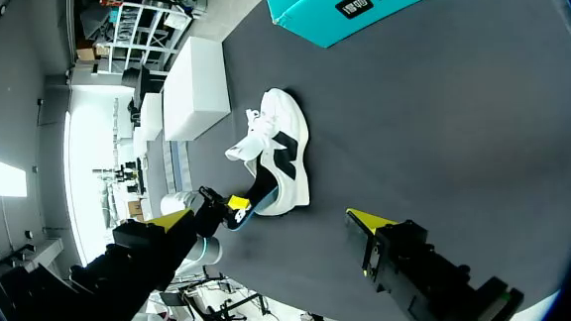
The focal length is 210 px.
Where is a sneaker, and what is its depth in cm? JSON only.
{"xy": [272, 148], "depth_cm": 43.0}
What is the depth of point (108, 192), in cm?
129.8
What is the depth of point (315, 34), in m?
0.362
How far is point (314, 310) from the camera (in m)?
0.428
